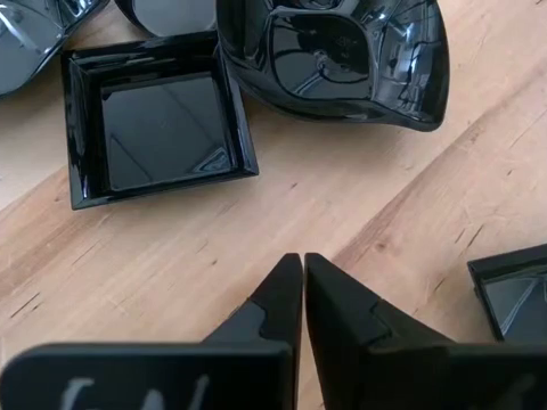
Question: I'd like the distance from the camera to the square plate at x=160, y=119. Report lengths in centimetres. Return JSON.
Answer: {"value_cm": 14}

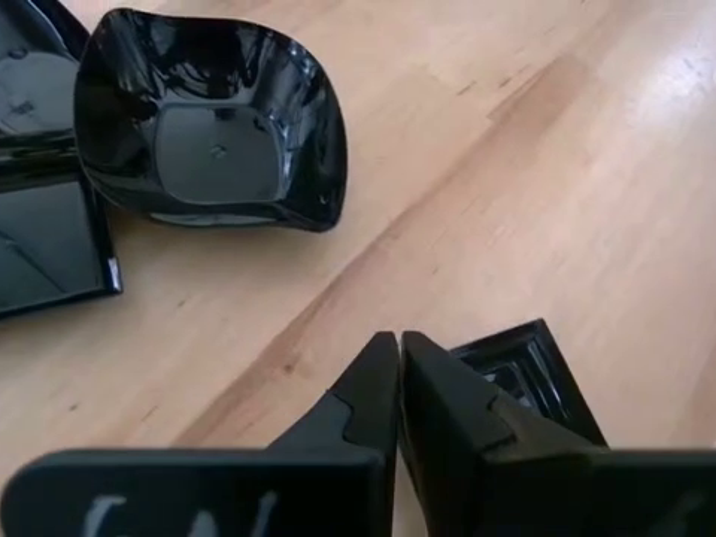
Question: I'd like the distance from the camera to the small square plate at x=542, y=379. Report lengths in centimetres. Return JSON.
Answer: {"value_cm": 16}

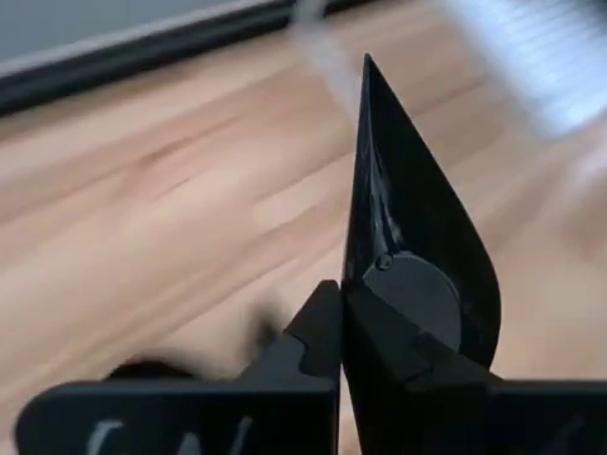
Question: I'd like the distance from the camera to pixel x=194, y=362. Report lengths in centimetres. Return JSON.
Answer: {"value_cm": 26}

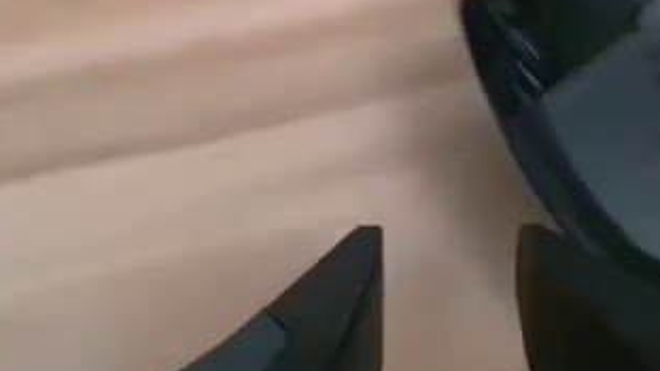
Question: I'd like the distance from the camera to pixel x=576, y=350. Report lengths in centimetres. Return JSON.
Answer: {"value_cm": 8}

